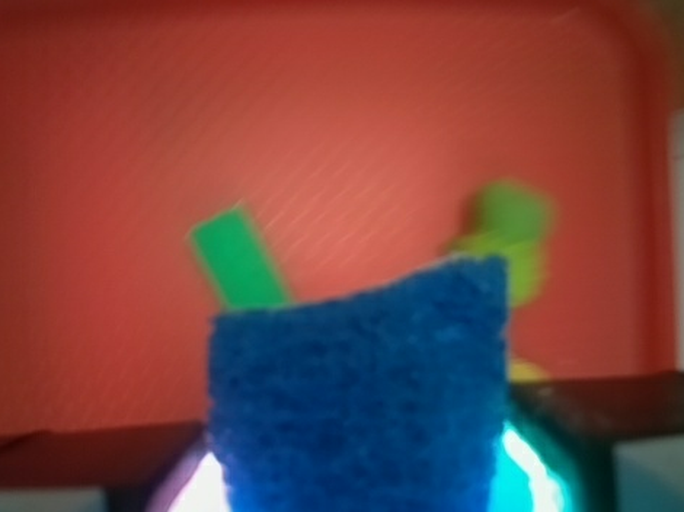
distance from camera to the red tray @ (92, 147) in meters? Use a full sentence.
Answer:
The red tray @ (92, 147) is at a depth of 0.230 m.
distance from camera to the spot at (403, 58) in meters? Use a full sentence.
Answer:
The spot at (403, 58) is at a depth of 0.238 m.
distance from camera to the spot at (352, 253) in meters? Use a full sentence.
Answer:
The spot at (352, 253) is at a depth of 0.235 m.
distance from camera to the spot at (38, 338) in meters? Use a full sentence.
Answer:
The spot at (38, 338) is at a depth of 0.227 m.
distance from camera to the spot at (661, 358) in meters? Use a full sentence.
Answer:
The spot at (661, 358) is at a depth of 0.240 m.
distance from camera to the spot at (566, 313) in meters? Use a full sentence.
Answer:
The spot at (566, 313) is at a depth of 0.240 m.
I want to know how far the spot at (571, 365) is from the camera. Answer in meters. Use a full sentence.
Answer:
From the lens, the spot at (571, 365) is about 0.239 m away.
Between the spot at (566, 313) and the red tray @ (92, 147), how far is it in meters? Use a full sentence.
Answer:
The 3D distance between the red tray @ (92, 147) and the spot at (566, 313) comes to 0.248 m.
